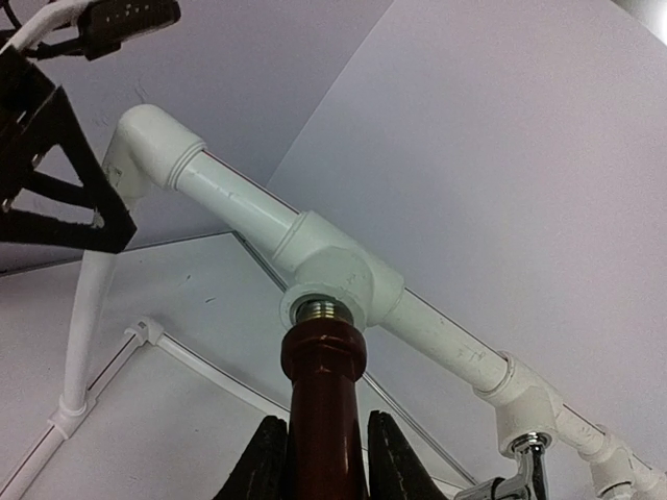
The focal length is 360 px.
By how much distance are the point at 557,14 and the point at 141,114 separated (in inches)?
27.21

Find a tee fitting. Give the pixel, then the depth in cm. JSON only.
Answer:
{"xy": [339, 273], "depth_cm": 15.5}

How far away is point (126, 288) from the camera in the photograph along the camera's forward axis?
54.0 cm

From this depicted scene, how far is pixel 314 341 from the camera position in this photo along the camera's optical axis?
0.342ft

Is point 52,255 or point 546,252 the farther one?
point 546,252

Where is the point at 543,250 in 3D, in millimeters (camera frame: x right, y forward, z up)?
(385, 557, 0)

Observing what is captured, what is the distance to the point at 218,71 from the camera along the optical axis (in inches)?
18.99

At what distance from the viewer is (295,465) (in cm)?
7.2

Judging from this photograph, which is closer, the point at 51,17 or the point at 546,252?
the point at 51,17

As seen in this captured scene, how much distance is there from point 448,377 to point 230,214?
65.1 cm

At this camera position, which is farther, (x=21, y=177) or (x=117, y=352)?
(x=117, y=352)

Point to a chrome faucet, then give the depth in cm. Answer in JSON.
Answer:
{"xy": [526, 469], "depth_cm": 15.4}

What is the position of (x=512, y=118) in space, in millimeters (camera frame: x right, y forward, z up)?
(328, 545, 233)

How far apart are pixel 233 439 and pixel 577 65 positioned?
829mm

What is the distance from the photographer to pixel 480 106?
0.570m

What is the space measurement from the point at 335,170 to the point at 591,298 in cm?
56.5

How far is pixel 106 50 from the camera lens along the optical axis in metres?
0.134

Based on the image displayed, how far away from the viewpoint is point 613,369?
50.6 centimetres

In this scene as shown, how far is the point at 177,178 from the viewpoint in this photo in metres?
0.171

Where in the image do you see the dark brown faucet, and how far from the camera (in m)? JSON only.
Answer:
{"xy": [322, 365], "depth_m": 0.098}
